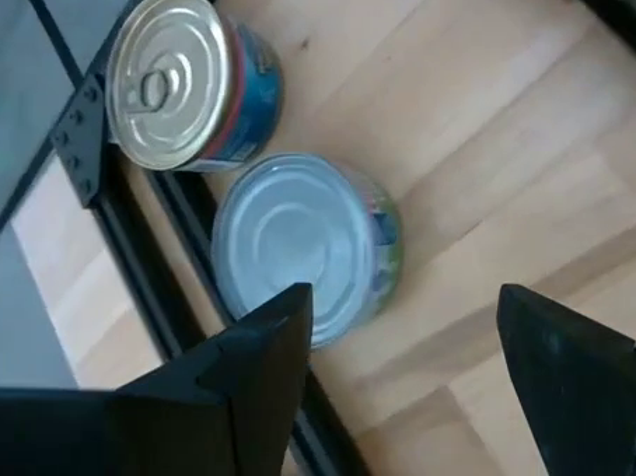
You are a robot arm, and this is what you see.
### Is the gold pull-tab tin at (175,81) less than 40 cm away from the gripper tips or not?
yep

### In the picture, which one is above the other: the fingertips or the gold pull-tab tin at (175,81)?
the gold pull-tab tin at (175,81)

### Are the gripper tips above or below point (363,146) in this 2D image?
below

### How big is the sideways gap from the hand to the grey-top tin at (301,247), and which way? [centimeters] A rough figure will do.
left by 3 cm

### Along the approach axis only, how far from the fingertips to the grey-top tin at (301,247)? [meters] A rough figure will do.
0.08 m

